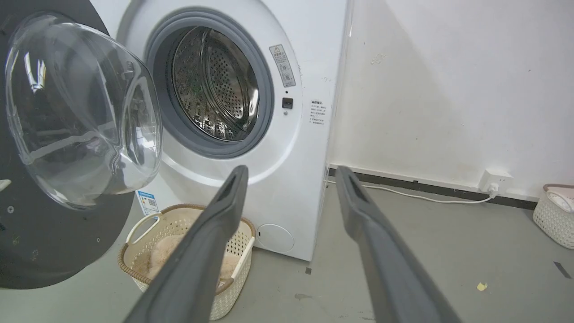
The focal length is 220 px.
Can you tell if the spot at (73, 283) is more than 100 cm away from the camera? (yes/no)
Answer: no
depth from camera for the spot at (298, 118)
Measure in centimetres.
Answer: 47.1 cm
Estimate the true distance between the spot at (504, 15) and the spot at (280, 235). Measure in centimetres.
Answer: 99.4 cm
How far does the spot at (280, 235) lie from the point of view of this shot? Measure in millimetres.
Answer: 623 mm
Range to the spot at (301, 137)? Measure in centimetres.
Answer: 47.1 cm
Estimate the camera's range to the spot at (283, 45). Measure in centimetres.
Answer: 41.7 cm
